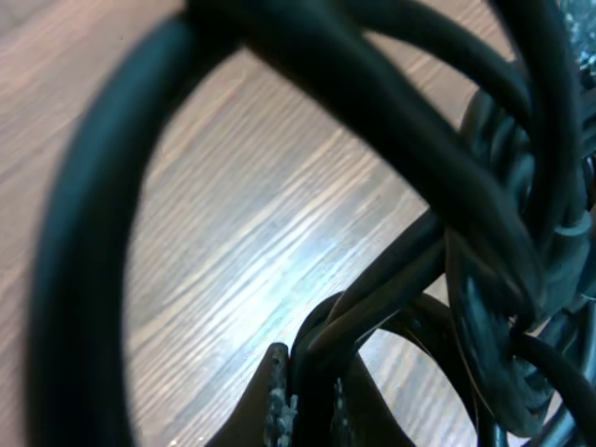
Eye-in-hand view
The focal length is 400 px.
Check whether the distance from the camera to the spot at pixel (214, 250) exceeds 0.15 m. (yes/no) Yes
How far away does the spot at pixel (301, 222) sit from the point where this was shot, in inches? 14.0 in from the camera.
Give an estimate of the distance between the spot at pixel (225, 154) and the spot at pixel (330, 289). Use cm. Straight line: 16.5 cm.
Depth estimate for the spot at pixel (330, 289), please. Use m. Around 0.331 m.
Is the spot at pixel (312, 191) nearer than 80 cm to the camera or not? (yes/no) Yes
